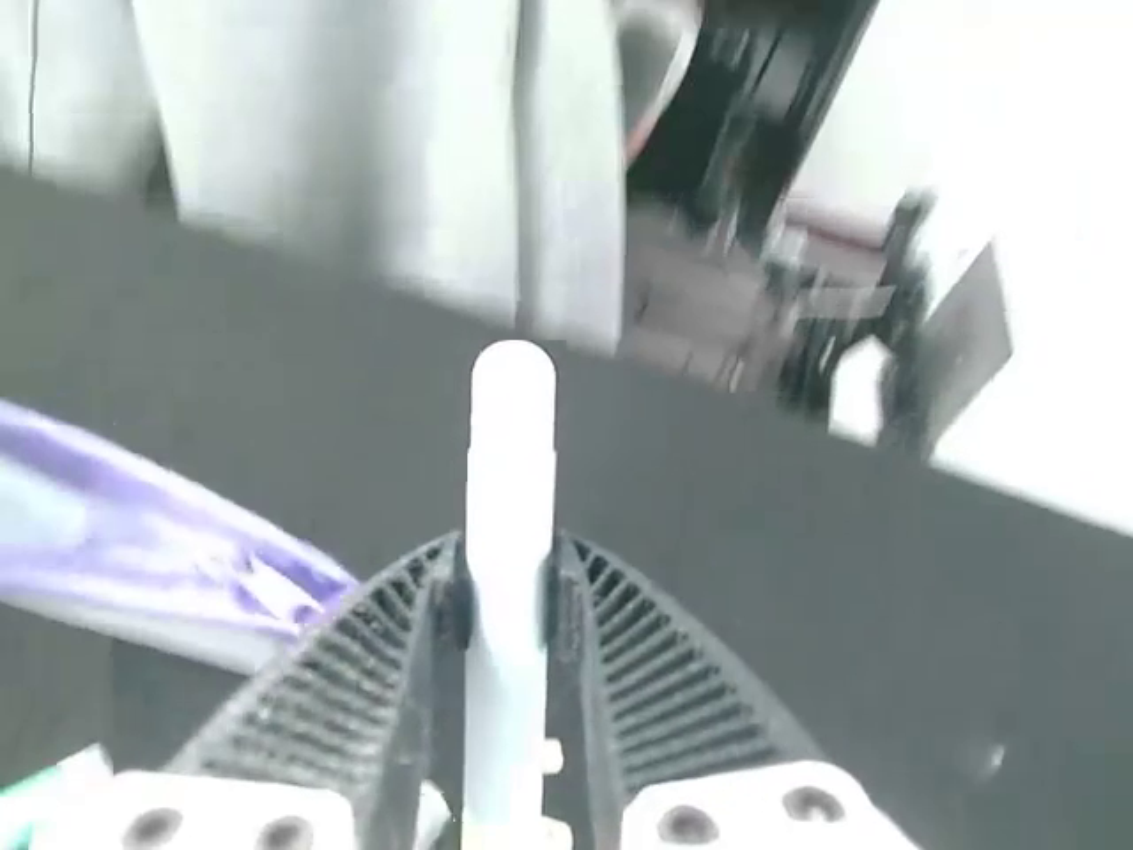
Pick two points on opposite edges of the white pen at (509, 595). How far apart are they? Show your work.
Real size ≈ 1.1 cm
Edges: (470, 594), (545, 596)
Size in the image = sqrt((545 - 470)^2 + (596 - 594)^2) = 75 px
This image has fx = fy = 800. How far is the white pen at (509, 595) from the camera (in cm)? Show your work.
Distance = focal length * real size / size in the image = 800 * 1.1 / 75 = 11.7 cm
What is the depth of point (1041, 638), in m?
0.399
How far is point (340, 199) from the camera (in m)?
0.582
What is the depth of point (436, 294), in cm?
48.8
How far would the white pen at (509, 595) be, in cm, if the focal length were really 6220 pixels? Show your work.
Distance = focal length * real size / size in the image = 6220 * 1.1 / 75 = 91.2 cm
